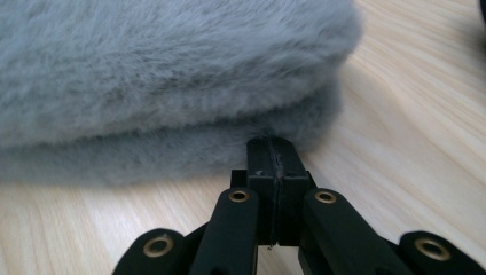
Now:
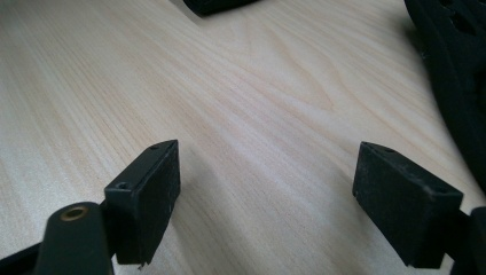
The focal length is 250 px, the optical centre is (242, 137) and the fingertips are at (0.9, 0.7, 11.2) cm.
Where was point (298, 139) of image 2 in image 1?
[353, 175]
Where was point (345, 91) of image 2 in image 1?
[404, 120]
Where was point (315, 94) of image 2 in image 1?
[371, 124]
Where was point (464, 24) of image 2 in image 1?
out of view
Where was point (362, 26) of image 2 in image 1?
[426, 42]
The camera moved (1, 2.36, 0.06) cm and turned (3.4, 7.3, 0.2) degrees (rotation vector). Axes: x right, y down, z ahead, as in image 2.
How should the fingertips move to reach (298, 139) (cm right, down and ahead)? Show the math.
Match in image 1: (353, 175)
Lens distortion: small
With the camera's turn undone = (353, 175) rotated by (-3.4, -7.3, -0.2) degrees = (318, 188)
Shift in y = 188 - 139 = 49 px
Pixels from centre = 188 - 137 = 51 px
Depth = (focal length * move down - pixels from centre * move ahead) / shift = (250 * 2.36 - 51 * 0.06) / 49 = (590 - 3.06) / 49 = 586.94 / 49 = 12.0 cm
Right of the camera = (x - centre x) * depth / focal length = (298 - 242) * 12.0 / 250 = 2.7 cm
Down from the camera = (y - centre y) * depth / focal length = (139 - 137) * 12.0 / 250 = 0.1 cm
Offset = (right, down, depth) - fingertips = (2.7, 0.1, 12.0) - (0.9, 0.7, 11.2) = (1.8, -0.6, 0.8) cm
Between the fingers? maybe
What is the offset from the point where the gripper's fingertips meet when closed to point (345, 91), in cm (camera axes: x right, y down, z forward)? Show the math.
Match in image 1: (404, 120)
Lens distortion: small
With the camera's turn undone = (404, 120) rotated by (-3.4, -7.3, -0.2) degrees = (362, 135)
Shift in y = 135 - 91 = 44 px
Pixels from centre = 135 - 137 = -2 px
Depth = (focal length * move down - pixels from centre * move ahead) / shift = (250 * 2.36 - (-2) * 0.06) / 44 = (590 - (-0.12)) / 44 = 590.12 / 44 = 13.4 cm
Right of the camera = (x - centre x) * depth / focal length = (345 - 242) * 13.4 / 250 = 5.5 cm
Down from the camera = (y - centre y) * depth / focal length = (91 - 137) * 13.4 / 250 = -2.5 cm
Offset = (right, down, depth) - fingertips = (5.5, -2.5, 13.4) - (0.9, 0.7, 11.2) = (4.6, -3.2, 2.2) cm
Between the fingers? no
